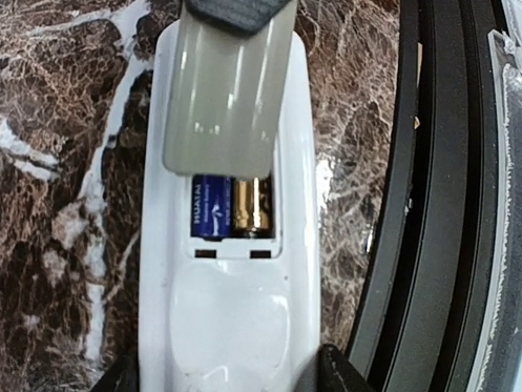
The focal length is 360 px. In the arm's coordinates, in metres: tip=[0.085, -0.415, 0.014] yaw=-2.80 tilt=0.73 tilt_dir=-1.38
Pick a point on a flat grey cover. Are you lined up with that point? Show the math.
Flat grey cover: at (225, 100)
Spot straight below the gripper: (229, 365)
Offset right in the picture ≈ -0.006 m
Offset up in the picture ≈ 0.058 m
Picture right, in the arm's axes = (cos(yaw), sin(yaw)) = (cos(-2.80), sin(-2.80)) = (-0.942, -0.335)
Picture up, in the arm's axes = (-sin(yaw), cos(yaw)) = (0.335, -0.942)
Move = offset right · picture right + offset up · picture up = -0.006 · (-0.942, -0.335) + 0.058 · (0.335, -0.942) = (0.025, -0.053) m
New position = tip + move = (0.085, -0.415) + (0.025, -0.053) = (0.110, -0.468) m
Length of the move = √(0.025² + (-0.053)²) = 0.059 m
Lined up (within 0.02 m)? 0.059 ≥ 0.02, so no
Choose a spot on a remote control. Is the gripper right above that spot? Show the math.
Remote control: at (230, 321)
Spot straight below the gripper: (229, 365)
Offset right in the picture ≈ -0.002 m
Offset up in the picture ≈ 0.016 m
Picture right, in the arm's axes = (cos(yaw), sin(yaw)) = (cos(-2.80), sin(-2.80)) = (-0.942, -0.335)
Picture up, in the arm's axes = (-sin(yaw), cos(yaw)) = (0.335, -0.942)
Move = offset right · picture right + offset up · picture up = -0.002 · (-0.942, -0.335) + 0.016 · (0.335, -0.942) = (0.007, -0.014) m
New position = tip + move = (0.085, -0.415) + (0.007, -0.014) = (0.092, -0.429) m
Length of the move = √(0.007² + (-0.014)²) = 0.016 m
Lined up (within 0.02 m)? 0.016 < 0.02, so yes
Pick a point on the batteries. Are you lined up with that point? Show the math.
Batteries: at (230, 207)
Spot straight below the gripper: (229, 365)
Offset right in the picture ≈ -0.001 m
Offset up in the picture ≈ 0.044 m
Picture right, in the arm's axes = (cos(yaw), sin(yaw)) = (cos(-2.80), sin(-2.80)) = (-0.942, -0.335)
Picture up, in the arm's axes = (-sin(yaw), cos(yaw)) = (0.335, -0.942)
Move = offset right · picture right + offset up · picture up = -0.001 · (-0.942, -0.335) + 0.044 · (0.335, -0.942) = (0.016, -0.041) m
New position = tip + move = (0.085, -0.415) + (0.016, -0.041) = (0.101, -0.456) m
Length of the move = √(0.016² + (-0.041)²) = 0.044 m
Lined up (within 0.02 m)? 0.044 ≥ 0.02, so no
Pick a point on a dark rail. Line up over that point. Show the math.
Dark rail: at (419, 184)
Spot straight below the gripper: (229, 365)
Offset right in the picture ≈ 0.074 m
Offset up in the picture ≈ 0.056 m
Picture right, in the arm's axes = (cos(yaw), sin(yaw)) = (cos(-2.80), sin(-2.80)) = (-0.942, -0.335)
Picture up, in the arm's axes = (-sin(yaw), cos(yaw)) = (0.335, -0.942)
Move = offset right · picture right + offset up · picture up = 0.074 · (-0.942, -0.335) + 0.056 · (0.335, -0.942) = (-0.051, -0.078) m
New position = tip + move = (0.085, -0.415) + (-0.051, -0.078) = (0.034, -0.493) m
Length of the move = √((-0.051)² + (-0.078)²) = 0.093 m
Lined up before moving (within 0.02 m)? 0.093 ≥ 0.02, so no
